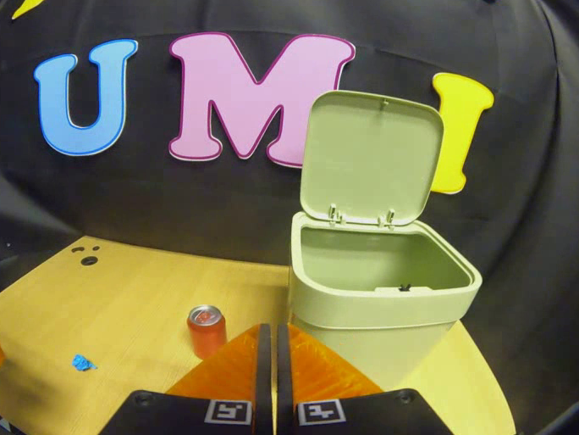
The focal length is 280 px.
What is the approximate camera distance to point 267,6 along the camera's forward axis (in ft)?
1.16

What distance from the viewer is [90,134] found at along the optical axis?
18.45 inches

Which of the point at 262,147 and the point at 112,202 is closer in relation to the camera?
the point at 262,147

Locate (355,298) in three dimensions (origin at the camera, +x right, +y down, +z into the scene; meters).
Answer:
(0.053, 0.072, 0.204)

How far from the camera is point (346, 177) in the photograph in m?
0.36

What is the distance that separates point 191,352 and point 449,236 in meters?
0.66

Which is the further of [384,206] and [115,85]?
[115,85]

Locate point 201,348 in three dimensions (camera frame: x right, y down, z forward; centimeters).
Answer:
(-13.8, 24.0, 37.5)

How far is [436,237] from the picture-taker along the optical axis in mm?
329

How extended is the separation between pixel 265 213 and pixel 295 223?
10.88 inches

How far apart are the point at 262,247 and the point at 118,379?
0.49m

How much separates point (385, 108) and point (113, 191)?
641 millimetres

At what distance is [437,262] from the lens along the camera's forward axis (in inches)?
12.36

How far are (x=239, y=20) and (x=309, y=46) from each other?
0.14 meters

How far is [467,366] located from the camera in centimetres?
37.3

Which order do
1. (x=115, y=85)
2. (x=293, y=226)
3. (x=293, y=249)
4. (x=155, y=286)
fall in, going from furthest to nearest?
(x=155, y=286)
(x=115, y=85)
(x=293, y=226)
(x=293, y=249)

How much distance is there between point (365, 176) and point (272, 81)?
0.873 feet

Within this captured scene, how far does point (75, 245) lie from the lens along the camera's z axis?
2.272 ft

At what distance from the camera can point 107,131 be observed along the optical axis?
0.47 m

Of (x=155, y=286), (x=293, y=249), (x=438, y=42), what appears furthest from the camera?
(x=155, y=286)

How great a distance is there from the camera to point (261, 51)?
40.6 centimetres

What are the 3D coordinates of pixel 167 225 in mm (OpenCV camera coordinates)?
(-316, 24, 655)

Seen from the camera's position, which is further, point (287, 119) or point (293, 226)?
point (287, 119)
